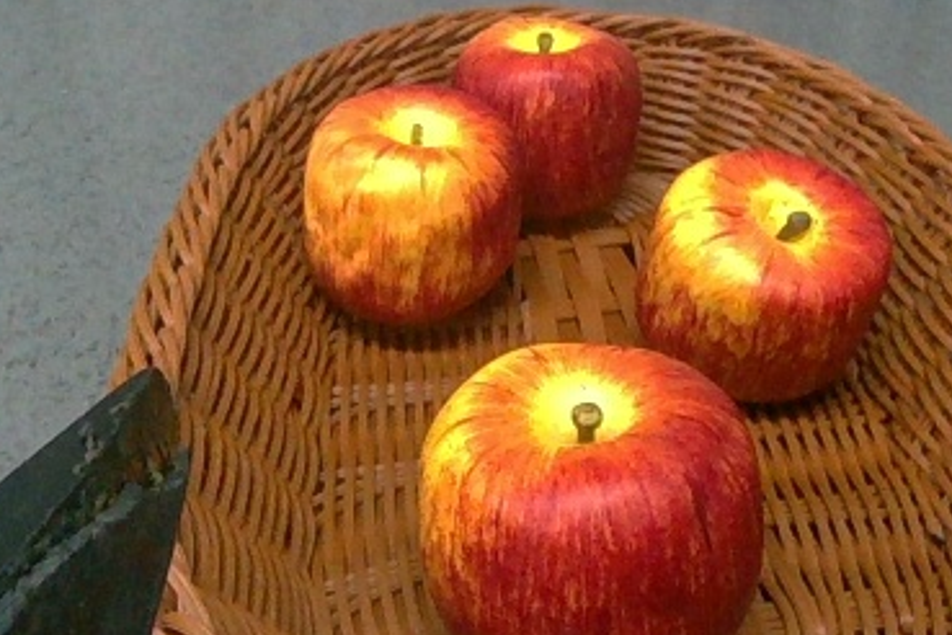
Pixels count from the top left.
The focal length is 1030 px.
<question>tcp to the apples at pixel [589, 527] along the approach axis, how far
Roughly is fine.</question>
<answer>approx. 2 inches</answer>
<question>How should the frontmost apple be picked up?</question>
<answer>Grip it gently around its sides and lift it straight up, avoiding the stem.</answer>
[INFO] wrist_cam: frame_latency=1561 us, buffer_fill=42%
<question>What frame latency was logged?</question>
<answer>1561 us</answer>
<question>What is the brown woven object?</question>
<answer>A wicker basket.</answer>
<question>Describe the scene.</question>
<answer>Four red and yellow apples with short stems sit in a brown wicker basket on a grey surface. A dark, worn gripper finger reaches in from the lower left.</answer>
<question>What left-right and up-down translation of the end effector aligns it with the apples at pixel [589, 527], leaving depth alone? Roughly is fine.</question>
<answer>right 0 inches, down 3 inches</answer>
